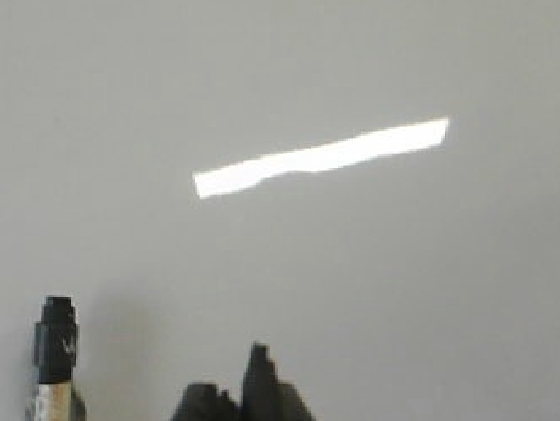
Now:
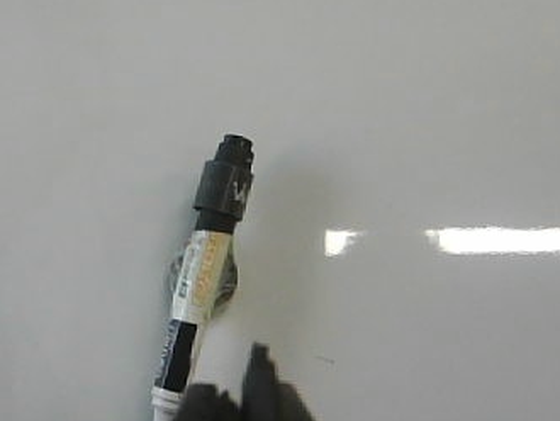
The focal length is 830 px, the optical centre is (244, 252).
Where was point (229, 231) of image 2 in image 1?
[68, 378]
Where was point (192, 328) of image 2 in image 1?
out of view
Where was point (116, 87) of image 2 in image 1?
out of view
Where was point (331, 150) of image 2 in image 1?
[140, 281]
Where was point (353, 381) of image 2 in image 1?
out of view
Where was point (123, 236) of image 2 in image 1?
out of view
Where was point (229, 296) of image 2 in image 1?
out of view
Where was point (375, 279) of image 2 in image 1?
[200, 381]
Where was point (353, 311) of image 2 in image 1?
hidden
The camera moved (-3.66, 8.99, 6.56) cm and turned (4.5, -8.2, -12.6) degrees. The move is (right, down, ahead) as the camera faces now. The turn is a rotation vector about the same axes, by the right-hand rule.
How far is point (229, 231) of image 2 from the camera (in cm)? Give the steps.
In image 1: (68, 378)
Lens distortion: small
Without the rotation = (68, 378) rotated by (-4.5, 8.2, 12.6) degrees = (157, 413)
Parallax in y = 413 − 231 = 182 px
Pixels from centre = 413 − 252 = 161 px
Depth = (focal length × move down − pixels from centre × move ahead) ÷ parallax = (830 × 8.99 − 161 × 6.56) ÷ 182 = (7461.7 − 1056.16) ÷ 182 = 6405.54 ÷ 182 = 35.2 cm
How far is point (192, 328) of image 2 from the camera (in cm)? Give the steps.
In image 1: out of view, so can't triangulate
Depth by eye ≈ 34.1 cm
